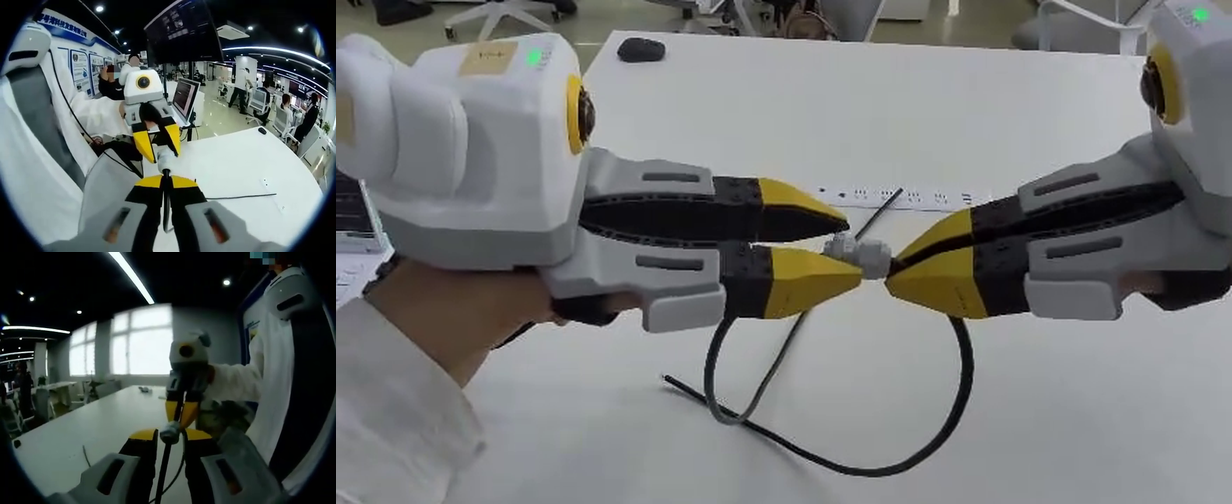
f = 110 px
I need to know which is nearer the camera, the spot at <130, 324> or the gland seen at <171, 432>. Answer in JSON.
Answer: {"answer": "gland seen at <171, 432>"}
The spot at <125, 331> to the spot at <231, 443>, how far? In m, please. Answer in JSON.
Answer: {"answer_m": 2.91}
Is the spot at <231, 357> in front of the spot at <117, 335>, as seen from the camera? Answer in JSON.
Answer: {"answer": true}
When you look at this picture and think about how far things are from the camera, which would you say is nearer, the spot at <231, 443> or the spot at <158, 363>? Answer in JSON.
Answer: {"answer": "spot at <231, 443>"}
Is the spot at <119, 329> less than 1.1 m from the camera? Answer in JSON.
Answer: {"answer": false}
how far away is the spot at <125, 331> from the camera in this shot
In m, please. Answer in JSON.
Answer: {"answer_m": 2.45}
